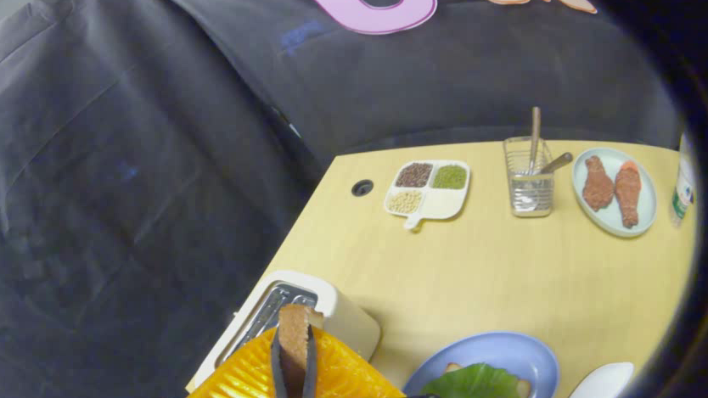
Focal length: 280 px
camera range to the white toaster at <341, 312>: 26.1cm
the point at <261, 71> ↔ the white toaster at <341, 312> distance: 72.9cm
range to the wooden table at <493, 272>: 36.2cm
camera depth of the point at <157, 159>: 58.6cm
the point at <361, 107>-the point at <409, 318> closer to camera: the point at <409, 318>
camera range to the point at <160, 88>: 57.8cm
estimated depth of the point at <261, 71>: 67.9cm
